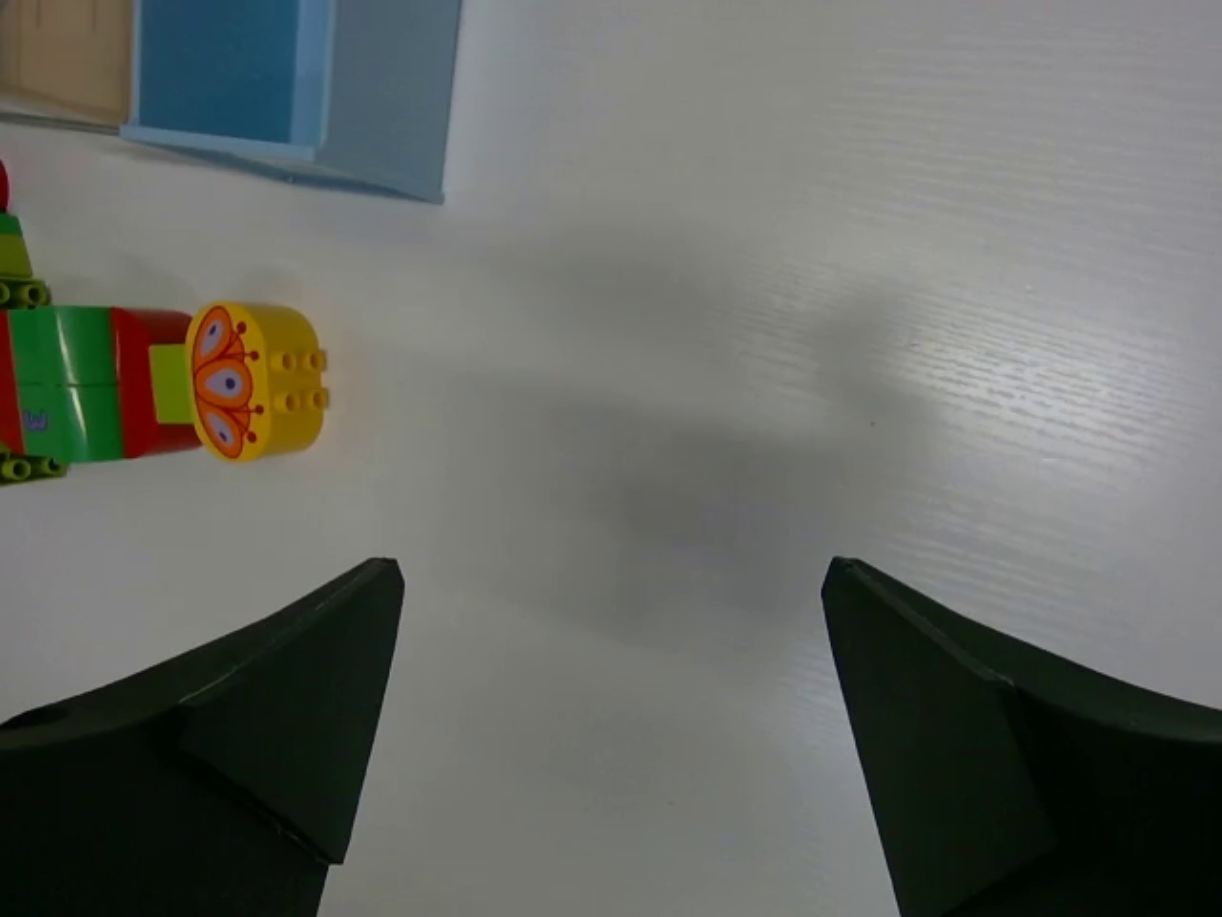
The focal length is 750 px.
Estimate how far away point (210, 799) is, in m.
0.08
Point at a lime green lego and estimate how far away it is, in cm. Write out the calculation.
Location: (167, 358)
Edges: (167, 345), (176, 423)
Apparent span = sqrt((176 - 167)^2 + (423 - 345)^2) = 79 px
Real span: about 3.1 cm
Distance = focal length * real span / apparent span = 750 * 3.1 / 79 = 29.4 cm
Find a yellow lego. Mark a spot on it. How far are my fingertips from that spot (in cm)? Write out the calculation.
Where the fingertips would meet: at (610, 577), depth: about 14.9 cm
Yellow lego: at (260, 400), depth: about 28.8 cm
Ahead = object depth - fingertip depth = 28.8 - 14.9 = 13.9 cm
Right of the fingertips: about -13.7 cm
Down from the fingertips: about -4.8 cm
Distance = sqrt(ahead^2 + right^2 + down^2) = sqrt(13.9^2 + (-13.7)^2 + (-4.8)^2) = 20.1 cm
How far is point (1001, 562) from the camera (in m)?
0.25
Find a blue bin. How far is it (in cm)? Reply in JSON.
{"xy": [298, 90], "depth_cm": 29.3}
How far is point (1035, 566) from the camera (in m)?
0.25
